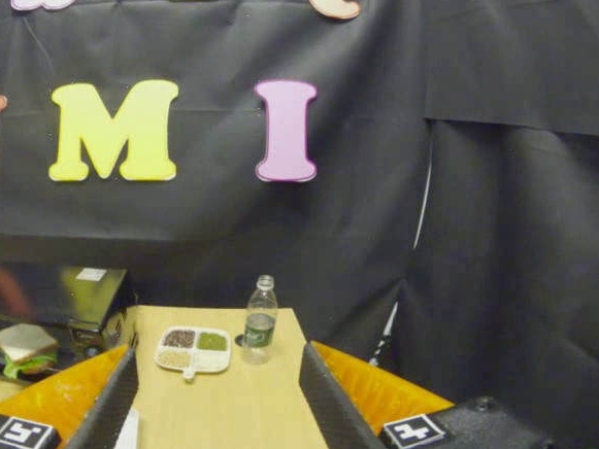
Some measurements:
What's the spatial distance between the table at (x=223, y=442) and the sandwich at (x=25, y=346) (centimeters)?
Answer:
42.8
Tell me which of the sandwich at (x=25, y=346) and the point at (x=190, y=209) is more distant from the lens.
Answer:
point at (x=190, y=209)
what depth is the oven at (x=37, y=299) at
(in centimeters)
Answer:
40.4
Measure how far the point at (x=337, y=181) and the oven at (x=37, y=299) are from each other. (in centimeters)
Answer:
75.4
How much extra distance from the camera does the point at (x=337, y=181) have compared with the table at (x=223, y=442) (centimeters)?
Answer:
47.7
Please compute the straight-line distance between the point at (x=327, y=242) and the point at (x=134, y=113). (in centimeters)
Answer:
63.0
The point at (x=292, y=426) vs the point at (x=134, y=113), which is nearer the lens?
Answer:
point at (x=292, y=426)
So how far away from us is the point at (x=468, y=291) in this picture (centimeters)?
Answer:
76.9
